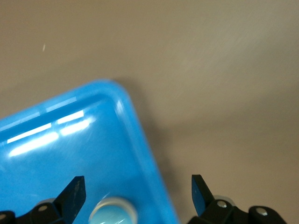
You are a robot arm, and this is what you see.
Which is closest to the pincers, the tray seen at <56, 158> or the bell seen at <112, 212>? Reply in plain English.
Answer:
Of the tray seen at <56, 158> and the bell seen at <112, 212>, the manipulator's fingertips sit nearer to the bell.
